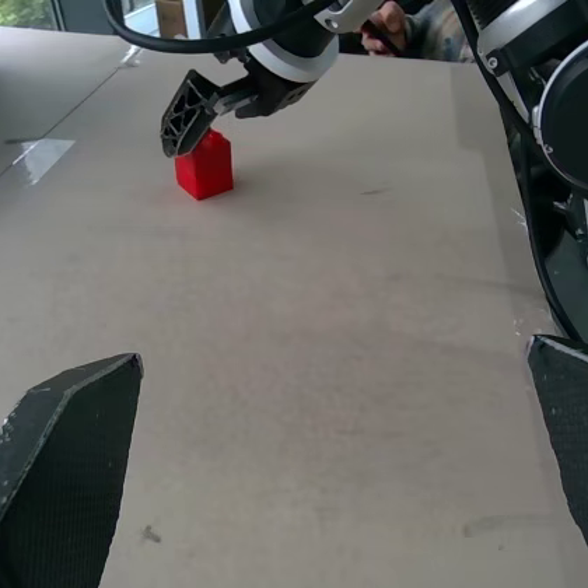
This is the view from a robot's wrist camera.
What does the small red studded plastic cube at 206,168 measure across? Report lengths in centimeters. It's about 4.1cm across.
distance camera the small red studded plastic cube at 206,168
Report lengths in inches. Close to 14.8in.
